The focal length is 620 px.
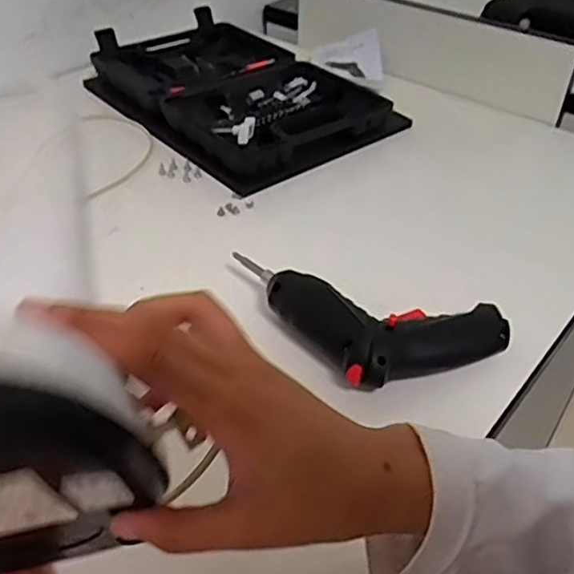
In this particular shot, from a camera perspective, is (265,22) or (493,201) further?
(265,22)

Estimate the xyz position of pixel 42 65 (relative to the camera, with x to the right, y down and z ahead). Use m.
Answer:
(-0.315, -0.285, 0.807)

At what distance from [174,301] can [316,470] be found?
9.1cm

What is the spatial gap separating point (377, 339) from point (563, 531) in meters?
0.175

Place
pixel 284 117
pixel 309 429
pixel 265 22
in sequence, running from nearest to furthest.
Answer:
pixel 309 429, pixel 284 117, pixel 265 22

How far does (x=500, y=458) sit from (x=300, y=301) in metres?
0.199

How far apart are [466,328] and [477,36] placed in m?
0.473

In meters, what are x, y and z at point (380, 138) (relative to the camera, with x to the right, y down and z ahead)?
(0.105, -0.167, 0.698)

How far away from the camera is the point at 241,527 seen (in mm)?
243

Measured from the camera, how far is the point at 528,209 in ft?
2.671

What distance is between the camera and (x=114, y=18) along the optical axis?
84.5 centimetres

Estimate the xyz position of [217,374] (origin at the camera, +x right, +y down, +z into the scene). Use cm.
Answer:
(-2.7, 3.4, 24.0)

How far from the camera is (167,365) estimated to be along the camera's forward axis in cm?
23.0

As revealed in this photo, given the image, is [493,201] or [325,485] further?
[493,201]

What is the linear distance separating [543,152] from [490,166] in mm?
70

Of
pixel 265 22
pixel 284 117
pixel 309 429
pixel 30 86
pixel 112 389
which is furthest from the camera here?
pixel 265 22

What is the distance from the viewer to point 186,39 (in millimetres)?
857

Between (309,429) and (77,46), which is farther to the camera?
(77,46)

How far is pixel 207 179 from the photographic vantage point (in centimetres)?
63.0

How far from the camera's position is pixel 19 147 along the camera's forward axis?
0.695m

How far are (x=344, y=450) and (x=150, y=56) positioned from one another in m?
0.677

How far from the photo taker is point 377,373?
1.345ft

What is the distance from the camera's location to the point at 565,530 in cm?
26.8
